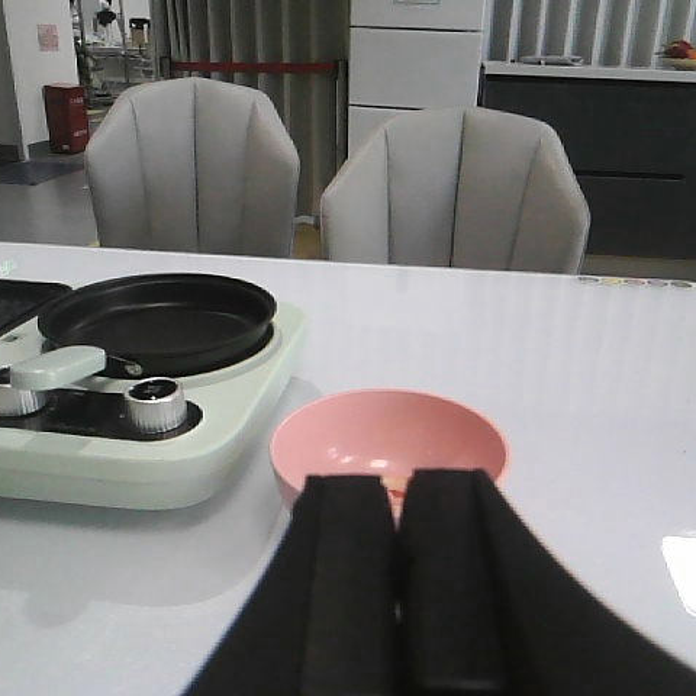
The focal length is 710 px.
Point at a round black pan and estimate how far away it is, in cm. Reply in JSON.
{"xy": [179, 325], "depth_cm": 55.0}
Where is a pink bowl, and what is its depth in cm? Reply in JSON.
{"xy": [386, 434], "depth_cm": 44.1}
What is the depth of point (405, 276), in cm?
87.9
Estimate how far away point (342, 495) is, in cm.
10.1
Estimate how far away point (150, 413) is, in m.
0.391
